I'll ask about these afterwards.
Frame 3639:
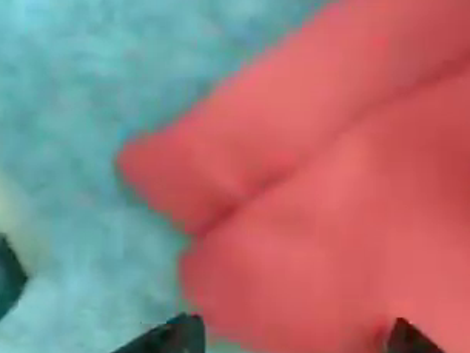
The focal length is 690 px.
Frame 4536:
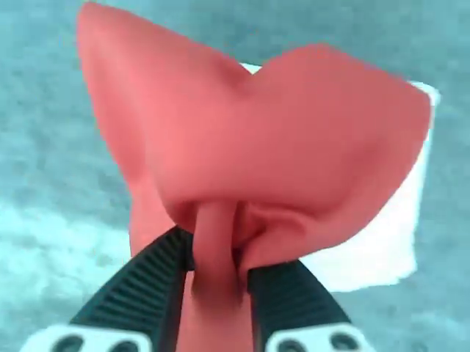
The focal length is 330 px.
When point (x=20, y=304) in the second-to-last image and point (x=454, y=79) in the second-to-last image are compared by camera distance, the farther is point (x=20, y=304) in the second-to-last image.
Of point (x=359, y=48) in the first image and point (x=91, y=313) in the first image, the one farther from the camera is point (x=91, y=313) in the first image.
